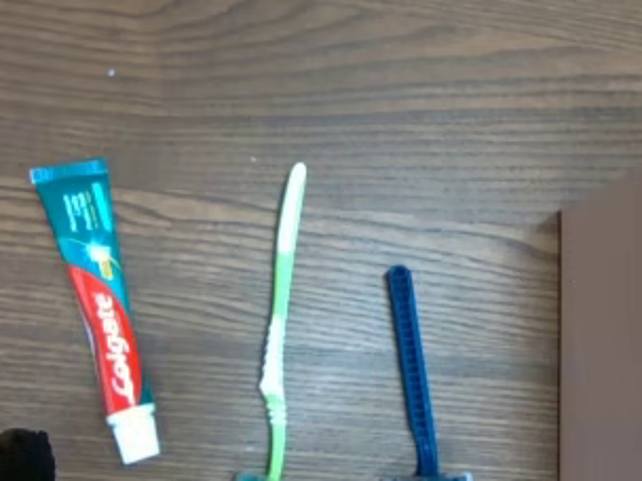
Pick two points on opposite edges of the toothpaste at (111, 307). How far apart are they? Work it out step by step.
Real span ~ 14.3 cm
Endpoints: (66, 165), (158, 454)
Apparent span = sqrt((158 - 66)**2 + (454 - 165)**2) = 303 px
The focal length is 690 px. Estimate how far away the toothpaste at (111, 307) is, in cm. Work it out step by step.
Distance from the camera = focal length * real span / apparent span = 690 * 14.3 / 303 = 32.6 cm
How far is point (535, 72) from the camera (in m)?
0.402
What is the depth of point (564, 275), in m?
0.367
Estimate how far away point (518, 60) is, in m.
0.402
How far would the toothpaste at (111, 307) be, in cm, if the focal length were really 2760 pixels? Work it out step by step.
Distance from the camera = focal length * real span / apparent span = 2760 * 14.3 / 303 = 130.3 cm
